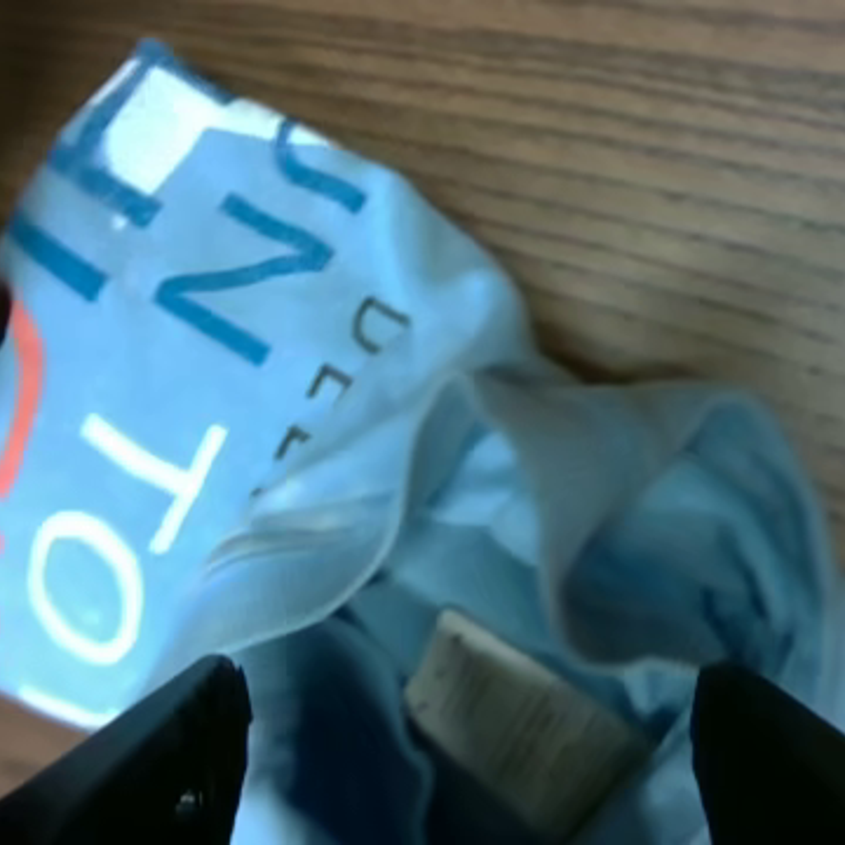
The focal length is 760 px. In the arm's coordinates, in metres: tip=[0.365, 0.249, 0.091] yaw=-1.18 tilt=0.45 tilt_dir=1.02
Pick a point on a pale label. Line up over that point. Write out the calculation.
Pale label: pixel (510, 691)
Where the gripper would land: (542, 584)
Gap right in the picture ~ -0.004 m
Gap up in the picture ~ -0.019 m
Picture right, in the arm's axes = (cos(yaw), sin(yaw)) = (cos(-1.18), sin(-1.18)) = (0.381, -0.925)
Picture up, in the arm's axes = (-sin(yaw), cos(yaw)) = (0.925, 0.381)
Move = gap right * picture right + gap up * picture up = -0.004 * (0.381, -0.925) + (-0.019) * (0.925, 0.381) = (-0.019, -0.004) m
Goal = tip + move = (0.365, 0.249) + (-0.019, -0.004) = (0.346, 0.245) m
Length of the move = sqrt((-0.019)**2 + (-0.004)**2) = 0.019 m
Lined up already (within 0.02 m)? 0.019 < 0.02, so yes
